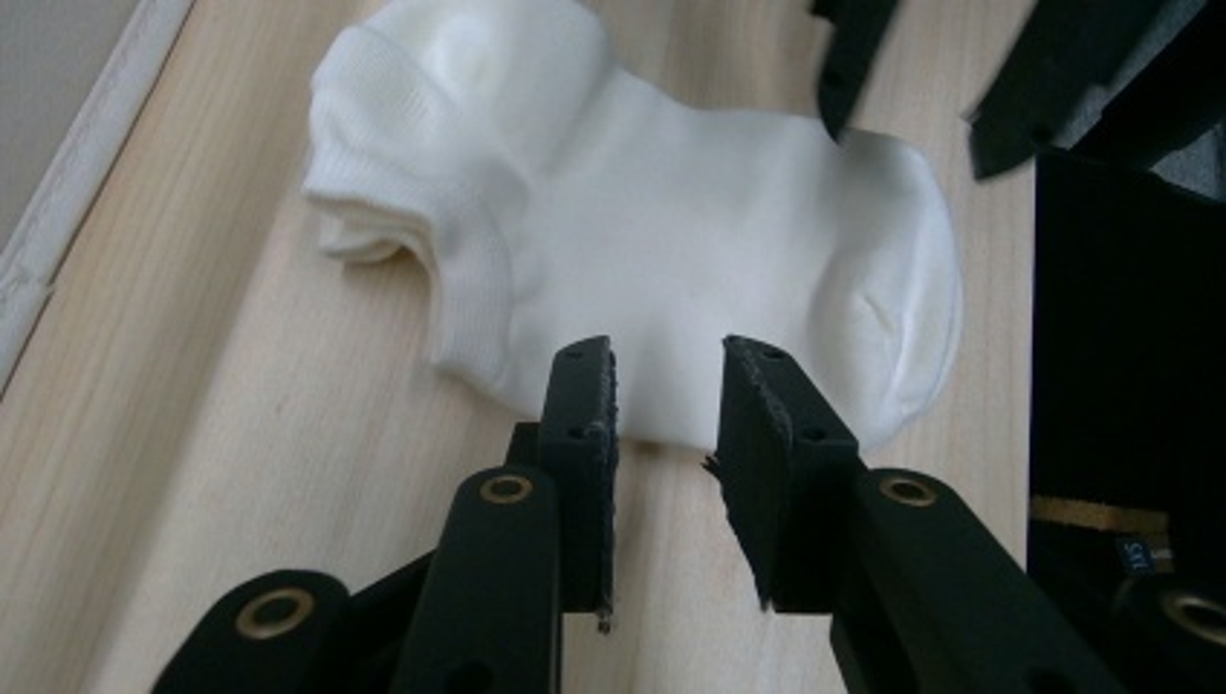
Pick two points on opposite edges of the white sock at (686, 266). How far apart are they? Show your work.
Real span ≈ 14.8 cm
Endpoints: (314, 107), (944, 377)
Apparent span = √((944 − 314)² + (377 − 107)²) = 685 px
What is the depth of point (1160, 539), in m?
0.238
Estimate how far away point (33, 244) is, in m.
0.130
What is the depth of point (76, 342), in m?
0.133
